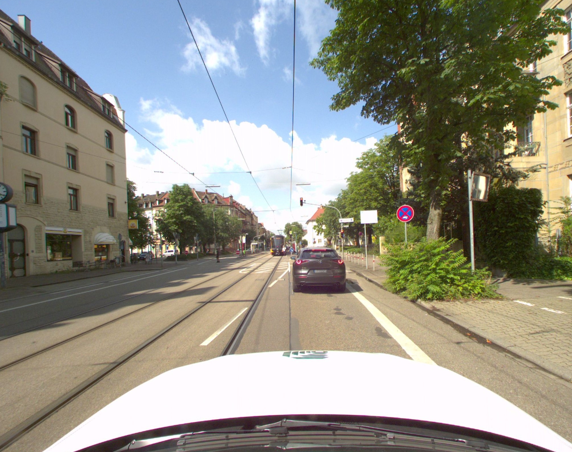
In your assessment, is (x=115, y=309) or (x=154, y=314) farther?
(x=115, y=309)

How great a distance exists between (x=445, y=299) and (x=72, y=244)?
29.1m

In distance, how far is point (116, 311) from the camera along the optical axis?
7391 millimetres

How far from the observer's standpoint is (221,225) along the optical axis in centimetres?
6744

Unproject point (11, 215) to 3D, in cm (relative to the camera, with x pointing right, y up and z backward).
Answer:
(-1331, 45, -1436)

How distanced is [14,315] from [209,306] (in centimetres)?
537

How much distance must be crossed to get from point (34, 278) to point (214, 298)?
18.0m

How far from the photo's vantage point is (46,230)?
71.5 ft

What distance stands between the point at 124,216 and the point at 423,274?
32968 millimetres

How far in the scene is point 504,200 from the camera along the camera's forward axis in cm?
921

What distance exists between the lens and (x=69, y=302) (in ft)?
32.4

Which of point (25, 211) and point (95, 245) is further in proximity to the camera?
point (95, 245)

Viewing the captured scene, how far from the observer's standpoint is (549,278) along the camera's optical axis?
8.62m

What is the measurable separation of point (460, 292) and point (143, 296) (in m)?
9.92

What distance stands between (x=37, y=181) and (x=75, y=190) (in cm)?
378

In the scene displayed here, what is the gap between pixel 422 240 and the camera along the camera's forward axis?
794 cm

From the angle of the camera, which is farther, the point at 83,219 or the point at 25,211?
the point at 83,219

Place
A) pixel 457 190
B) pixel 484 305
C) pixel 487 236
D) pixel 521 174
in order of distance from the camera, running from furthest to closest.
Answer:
1. pixel 521 174
2. pixel 457 190
3. pixel 487 236
4. pixel 484 305

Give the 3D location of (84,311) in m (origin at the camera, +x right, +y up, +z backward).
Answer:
(-5.51, -2.34, -7.79)

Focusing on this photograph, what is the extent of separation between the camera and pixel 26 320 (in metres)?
7.26

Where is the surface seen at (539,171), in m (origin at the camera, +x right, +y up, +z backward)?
(12.02, 2.55, -12.63)

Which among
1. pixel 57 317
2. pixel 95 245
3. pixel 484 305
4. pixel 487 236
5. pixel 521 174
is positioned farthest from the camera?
pixel 95 245

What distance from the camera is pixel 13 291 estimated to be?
1384cm
